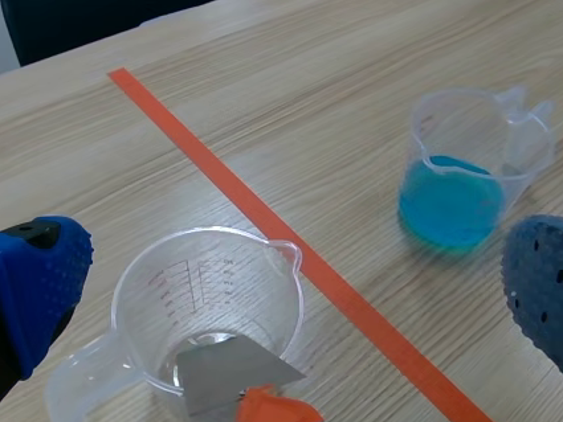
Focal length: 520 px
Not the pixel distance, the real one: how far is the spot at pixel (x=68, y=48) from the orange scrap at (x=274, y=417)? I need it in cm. 58 cm
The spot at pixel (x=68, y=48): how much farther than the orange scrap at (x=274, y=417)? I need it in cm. 46 cm
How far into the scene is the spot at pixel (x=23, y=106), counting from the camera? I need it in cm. 48 cm
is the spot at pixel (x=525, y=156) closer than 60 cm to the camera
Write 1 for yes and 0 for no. 1
